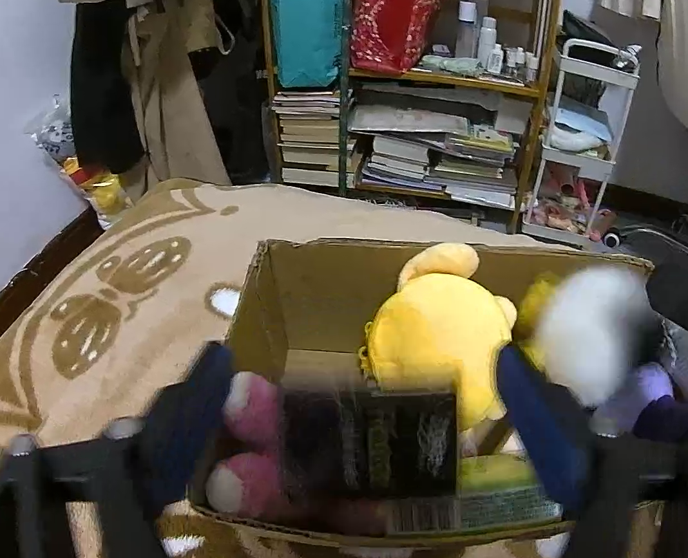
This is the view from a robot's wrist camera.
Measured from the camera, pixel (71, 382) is 277 millimeters away.
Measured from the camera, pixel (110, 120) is 792 millimeters away.
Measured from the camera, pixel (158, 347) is 291 millimeters away.
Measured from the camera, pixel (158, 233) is 429 millimeters away.
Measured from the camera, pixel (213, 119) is 993 millimeters away.
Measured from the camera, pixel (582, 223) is 965 millimeters away.
